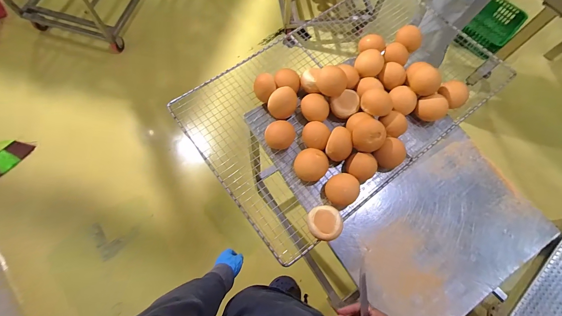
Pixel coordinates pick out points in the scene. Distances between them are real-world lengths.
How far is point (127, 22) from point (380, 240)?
1.978m

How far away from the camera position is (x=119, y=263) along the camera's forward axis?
131.7cm

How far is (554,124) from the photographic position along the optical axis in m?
1.802

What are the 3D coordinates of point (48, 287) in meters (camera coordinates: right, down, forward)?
(-0.983, 0.545, 1.164)

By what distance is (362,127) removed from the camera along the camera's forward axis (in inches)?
26.44

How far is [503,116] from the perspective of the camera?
1.866 m

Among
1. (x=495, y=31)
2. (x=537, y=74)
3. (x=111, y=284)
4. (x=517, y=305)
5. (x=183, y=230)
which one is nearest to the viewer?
(x=517, y=305)

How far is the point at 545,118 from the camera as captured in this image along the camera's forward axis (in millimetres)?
1820

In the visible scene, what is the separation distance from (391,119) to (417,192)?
0.197m

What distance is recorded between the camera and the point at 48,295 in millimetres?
1158

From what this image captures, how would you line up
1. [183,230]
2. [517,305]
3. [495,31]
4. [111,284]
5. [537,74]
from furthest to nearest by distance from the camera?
[495,31] → [537,74] → [183,230] → [111,284] → [517,305]

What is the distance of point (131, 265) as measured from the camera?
1340 millimetres

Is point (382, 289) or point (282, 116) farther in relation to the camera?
point (282, 116)

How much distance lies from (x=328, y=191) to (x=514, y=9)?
2.296 m

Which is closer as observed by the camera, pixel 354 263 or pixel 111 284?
pixel 354 263

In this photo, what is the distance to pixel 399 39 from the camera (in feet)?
2.666

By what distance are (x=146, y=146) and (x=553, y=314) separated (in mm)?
2203

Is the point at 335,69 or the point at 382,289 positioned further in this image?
the point at 335,69

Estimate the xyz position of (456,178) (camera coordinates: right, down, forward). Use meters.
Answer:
(0.461, 0.054, 0.722)

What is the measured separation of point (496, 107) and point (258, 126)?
73.69 inches

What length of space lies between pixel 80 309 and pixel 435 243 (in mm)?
1421

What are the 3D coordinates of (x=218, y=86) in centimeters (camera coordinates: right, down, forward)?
(-17.8, -20.4, 78.9)

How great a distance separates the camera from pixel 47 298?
3.786 ft
